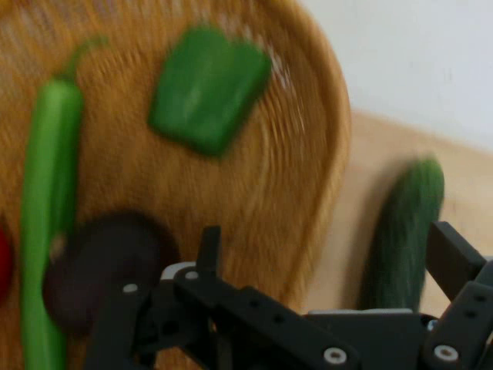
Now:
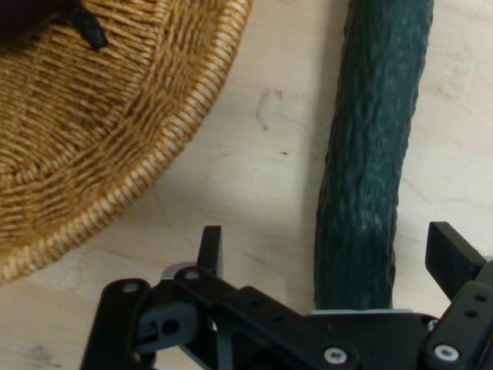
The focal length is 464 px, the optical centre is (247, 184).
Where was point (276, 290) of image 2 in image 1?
out of view
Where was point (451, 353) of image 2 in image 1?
on the gripper
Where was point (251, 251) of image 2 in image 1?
out of view
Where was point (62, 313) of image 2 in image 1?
out of view
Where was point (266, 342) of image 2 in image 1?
on the gripper
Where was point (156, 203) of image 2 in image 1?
out of view
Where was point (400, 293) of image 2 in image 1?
out of view
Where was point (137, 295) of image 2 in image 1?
on the gripper
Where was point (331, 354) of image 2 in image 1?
on the gripper
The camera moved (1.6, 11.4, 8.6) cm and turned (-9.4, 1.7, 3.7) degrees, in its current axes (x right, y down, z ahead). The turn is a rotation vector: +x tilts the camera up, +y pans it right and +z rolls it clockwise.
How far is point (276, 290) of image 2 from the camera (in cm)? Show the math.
Same point in image 1: out of view, so can't triangulate
Estimated depth ≈ 25.1 cm
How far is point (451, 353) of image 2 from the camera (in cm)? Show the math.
Same point in image 1: it moves with the camera, so can't triangulate
Estimated depth ≈ 9.5 cm
